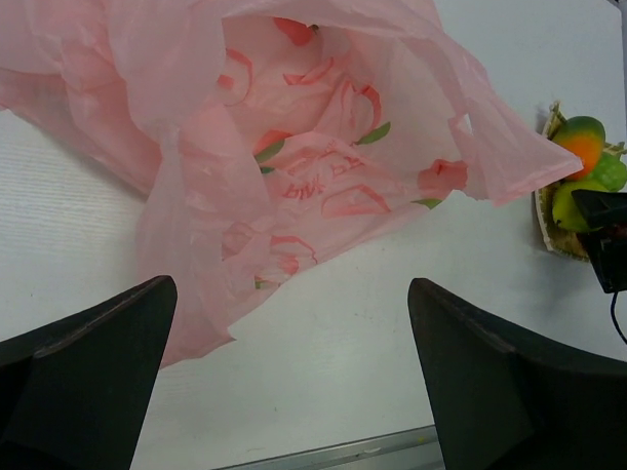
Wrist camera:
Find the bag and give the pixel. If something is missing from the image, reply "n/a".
(289,160)

